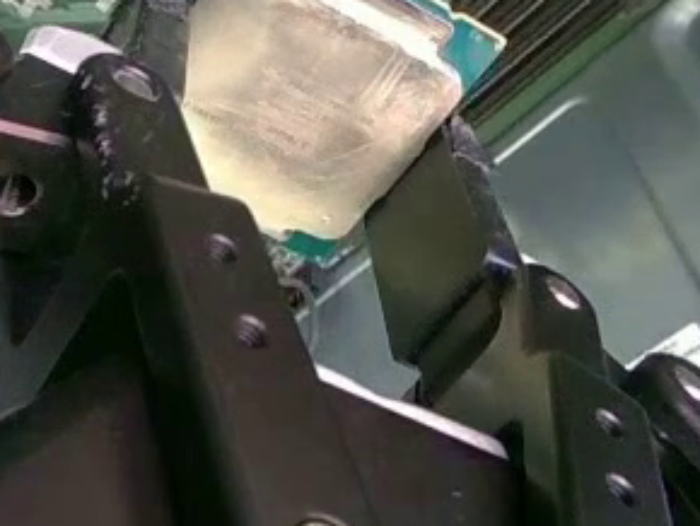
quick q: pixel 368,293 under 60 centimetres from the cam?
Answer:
Yes.
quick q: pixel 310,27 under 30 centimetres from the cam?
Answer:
Yes.
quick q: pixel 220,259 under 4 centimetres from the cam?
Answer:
No.
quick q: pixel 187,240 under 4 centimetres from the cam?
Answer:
No.
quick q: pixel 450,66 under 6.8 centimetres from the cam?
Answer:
No.
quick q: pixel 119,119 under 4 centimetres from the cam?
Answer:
No.
